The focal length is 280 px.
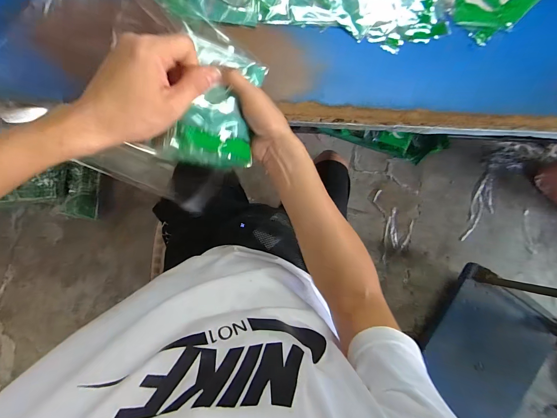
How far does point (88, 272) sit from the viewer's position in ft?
3.63

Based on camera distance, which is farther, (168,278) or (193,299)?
(168,278)

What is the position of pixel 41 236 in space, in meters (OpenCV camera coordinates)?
(-0.928, 0.109, 1.084)

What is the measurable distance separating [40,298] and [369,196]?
1.42 m

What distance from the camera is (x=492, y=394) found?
3.390 ft

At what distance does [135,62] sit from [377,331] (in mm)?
352

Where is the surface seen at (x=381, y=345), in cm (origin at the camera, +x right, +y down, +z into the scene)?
(10.9, 14.4, 29.2)

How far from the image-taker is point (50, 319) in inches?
43.23

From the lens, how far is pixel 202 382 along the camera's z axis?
0.811ft

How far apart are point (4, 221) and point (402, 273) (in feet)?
5.35

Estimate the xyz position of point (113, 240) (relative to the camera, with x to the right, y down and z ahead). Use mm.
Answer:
(-652, 125, 1096)

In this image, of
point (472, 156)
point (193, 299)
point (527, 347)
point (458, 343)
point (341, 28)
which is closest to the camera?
point (193, 299)

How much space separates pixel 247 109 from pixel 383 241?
41.60 inches

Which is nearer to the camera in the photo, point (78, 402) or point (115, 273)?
point (78, 402)

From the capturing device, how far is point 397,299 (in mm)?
1283

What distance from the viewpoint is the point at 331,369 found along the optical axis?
27.4 cm

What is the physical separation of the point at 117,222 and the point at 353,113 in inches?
39.45

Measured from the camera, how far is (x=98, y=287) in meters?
1.11

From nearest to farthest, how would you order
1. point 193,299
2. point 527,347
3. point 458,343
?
point 193,299 < point 527,347 < point 458,343

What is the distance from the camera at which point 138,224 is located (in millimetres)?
1082

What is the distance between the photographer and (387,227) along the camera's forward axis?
48.21 inches

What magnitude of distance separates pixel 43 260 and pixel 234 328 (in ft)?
3.86

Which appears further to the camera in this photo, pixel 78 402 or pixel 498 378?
pixel 498 378
